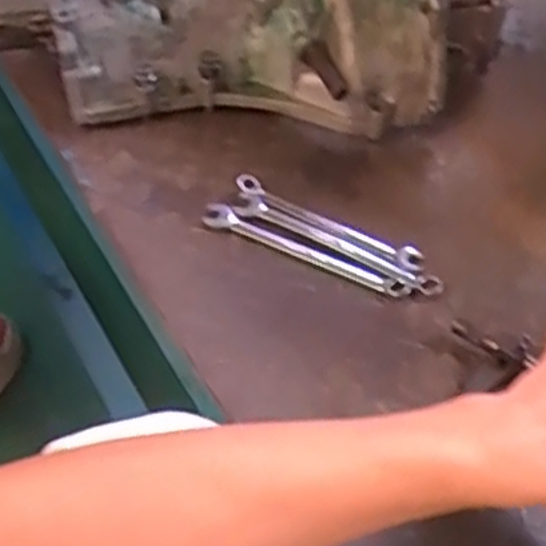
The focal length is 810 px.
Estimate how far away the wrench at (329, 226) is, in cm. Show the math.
Opposite edges: (236, 178), (422, 264)
True size across the view ≈ 15.6 cm
Size in the image = √((422 − 236)² + (264 − 178)²) = 205 px
Depth = focal length × true size ÷ size in the image = 810 × 15.6 ÷ 205 = 61.6 cm
